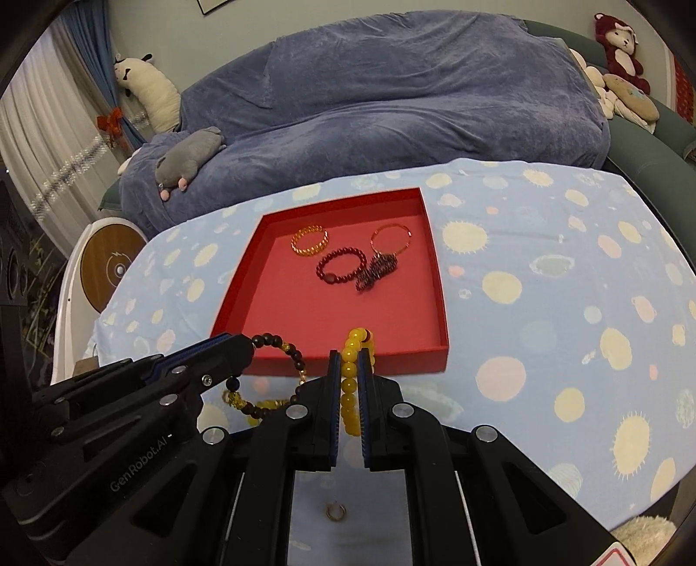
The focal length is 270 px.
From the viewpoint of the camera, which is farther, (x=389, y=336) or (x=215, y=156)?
(x=215, y=156)

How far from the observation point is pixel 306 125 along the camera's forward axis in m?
0.972

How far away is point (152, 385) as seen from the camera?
0.078 m

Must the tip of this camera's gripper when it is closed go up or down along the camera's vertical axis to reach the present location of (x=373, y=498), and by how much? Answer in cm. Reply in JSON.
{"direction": "down", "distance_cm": 13.4}

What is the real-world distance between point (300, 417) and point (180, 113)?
77.84 inches

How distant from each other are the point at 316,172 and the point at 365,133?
0.722 ft

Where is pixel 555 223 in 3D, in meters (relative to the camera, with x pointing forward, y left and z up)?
(0.297, -0.298, 0.101)

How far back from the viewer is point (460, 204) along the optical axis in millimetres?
367

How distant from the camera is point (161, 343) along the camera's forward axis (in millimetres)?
351

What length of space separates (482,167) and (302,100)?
3.410 feet

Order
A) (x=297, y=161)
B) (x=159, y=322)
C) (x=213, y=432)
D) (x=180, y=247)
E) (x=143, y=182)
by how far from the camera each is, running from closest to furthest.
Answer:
(x=213, y=432) < (x=159, y=322) < (x=180, y=247) < (x=297, y=161) < (x=143, y=182)

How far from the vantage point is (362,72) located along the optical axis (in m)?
0.917

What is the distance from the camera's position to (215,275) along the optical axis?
0.415 m

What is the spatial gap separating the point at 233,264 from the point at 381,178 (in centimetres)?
30.6

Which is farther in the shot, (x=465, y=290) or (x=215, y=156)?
(x=215, y=156)

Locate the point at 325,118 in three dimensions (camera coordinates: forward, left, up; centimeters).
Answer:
(95.8, 10.3, 73.0)

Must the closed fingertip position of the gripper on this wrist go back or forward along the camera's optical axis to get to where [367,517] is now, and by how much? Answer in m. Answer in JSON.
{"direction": "forward", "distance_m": 0.036}

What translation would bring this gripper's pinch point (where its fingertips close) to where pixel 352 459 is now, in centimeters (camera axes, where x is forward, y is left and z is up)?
(7.3, -0.1, -10.8)

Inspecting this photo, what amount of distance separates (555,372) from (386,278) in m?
0.216

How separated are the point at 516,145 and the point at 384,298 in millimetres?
839

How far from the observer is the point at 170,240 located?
0.581 meters

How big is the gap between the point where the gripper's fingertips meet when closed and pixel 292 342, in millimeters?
177

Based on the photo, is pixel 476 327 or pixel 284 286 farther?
pixel 284 286

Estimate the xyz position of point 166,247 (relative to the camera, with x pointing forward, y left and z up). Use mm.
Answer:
(564, 463, 116)

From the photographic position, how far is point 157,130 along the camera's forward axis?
1.240m

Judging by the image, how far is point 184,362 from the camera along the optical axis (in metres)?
0.099

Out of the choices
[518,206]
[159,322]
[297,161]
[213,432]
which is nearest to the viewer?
[213,432]
